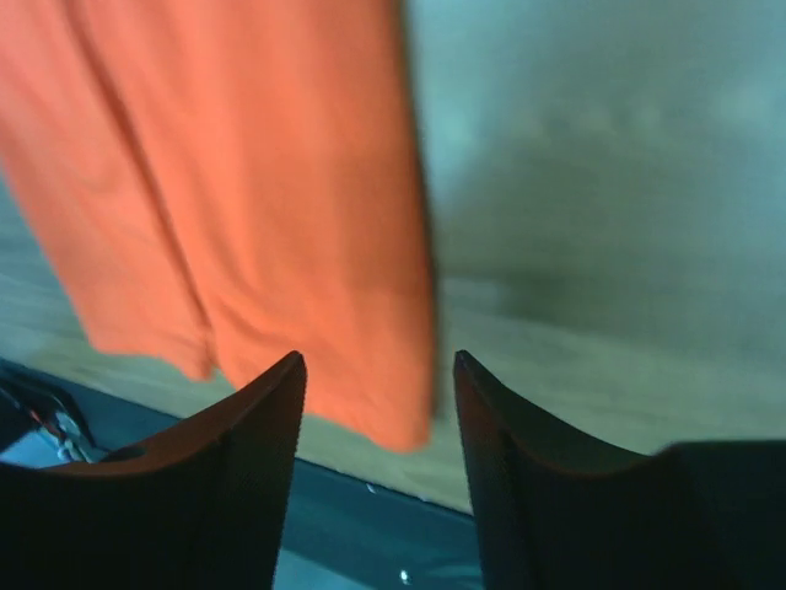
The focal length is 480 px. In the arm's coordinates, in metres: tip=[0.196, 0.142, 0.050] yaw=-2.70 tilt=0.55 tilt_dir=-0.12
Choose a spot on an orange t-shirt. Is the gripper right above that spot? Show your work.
Orange t-shirt: pixel (211, 169)
Spot straight below the gripper: (418, 309)
Gap right in the picture ≈ -0.081 m
Gap up in the picture ≈ 0.042 m
Picture right, in the arm's axes = (cos(yaw), sin(yaw)) = (cos(-2.70), sin(-2.70)) = (-0.904, -0.427)
Picture up, in the arm's axes = (-sin(yaw), cos(yaw)) = (0.427, -0.904)
Move = gap right * picture right + gap up * picture up = -0.081 * (-0.904, -0.427) + 0.042 * (0.427, -0.904) = (0.091, -0.003) m
Target = tip + move = (0.196, 0.142) + (0.091, -0.003) = (0.287, 0.139) m
Distance to move = sqrt(0.091^2 + (-0.003)^2) = 0.091 m
Lined up (within 0.02 m)? 0.091 >= 0.02, so no
